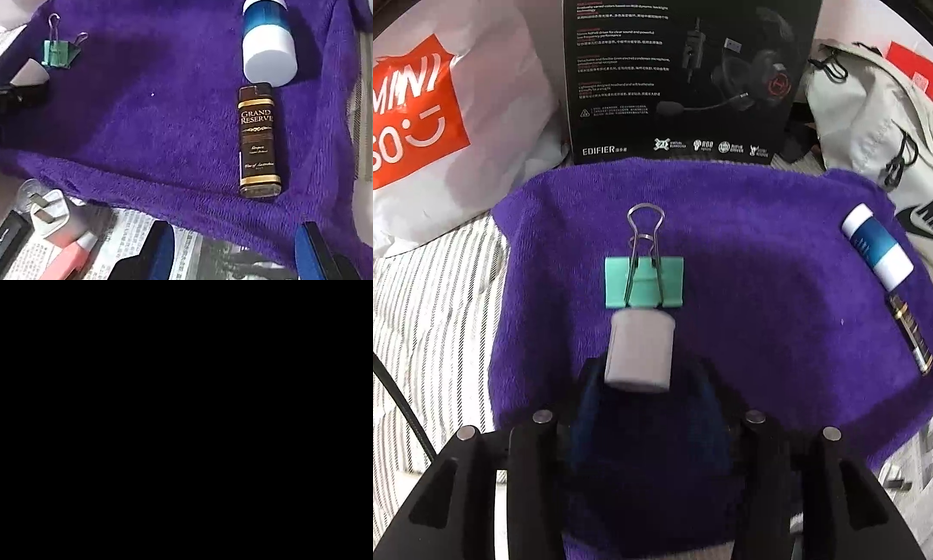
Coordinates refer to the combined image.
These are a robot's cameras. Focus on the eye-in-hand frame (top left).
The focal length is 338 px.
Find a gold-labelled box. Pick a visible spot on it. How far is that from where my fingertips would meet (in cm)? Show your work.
Where the fingertips would meet: pixel (237, 237), depth: about 12.9 cm
Gold-labelled box: pixel (256, 141), depth: about 19.7 cm
Forward = object depth - fingertip depth = 19.7 - 12.9 = 6.8 cm
Right of the fingertips: about 1.2 cm
Down from the fingertips: about -3.8 cm
Straight-line distance = sqrt(forward^2 + right^2 + down^2) = sqrt(6.8^2 + 1.2^2 + (-3.8)^2) = 7.9 cm
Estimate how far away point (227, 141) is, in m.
0.213
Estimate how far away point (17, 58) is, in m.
0.300
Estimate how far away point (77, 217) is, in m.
0.187
